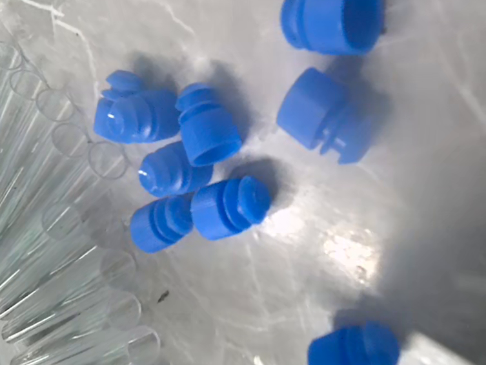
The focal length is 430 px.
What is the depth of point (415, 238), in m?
0.101
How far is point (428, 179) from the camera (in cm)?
9.7
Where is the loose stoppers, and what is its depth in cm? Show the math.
Position in the image: (188, 170)
Edge pixels: (162, 149), (184, 193)
Apparent size = sqrt((184 - 162)**2 + (193 - 149)**2) = 49 px
True size ~ 1.4 cm
Depth = focal length * true size / apparent size = 430 * 1.4 / 49 = 12.3 cm
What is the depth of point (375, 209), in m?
0.106
